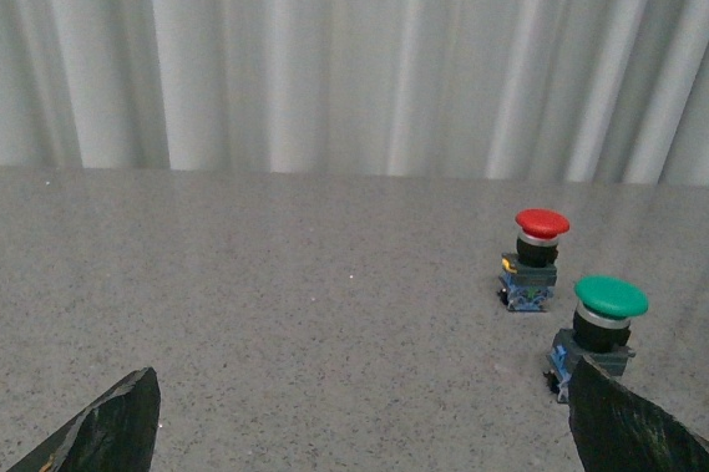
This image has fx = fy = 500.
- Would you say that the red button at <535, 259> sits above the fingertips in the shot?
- yes
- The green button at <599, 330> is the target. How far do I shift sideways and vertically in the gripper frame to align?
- 15.8 centimetres to the right and 10.0 centimetres down
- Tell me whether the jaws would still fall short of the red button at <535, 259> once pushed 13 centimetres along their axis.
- yes
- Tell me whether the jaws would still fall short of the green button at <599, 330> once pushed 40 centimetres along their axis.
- no
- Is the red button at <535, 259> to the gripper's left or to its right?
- right
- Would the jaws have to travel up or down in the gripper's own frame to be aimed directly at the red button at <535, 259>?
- down
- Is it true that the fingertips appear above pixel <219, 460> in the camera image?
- yes
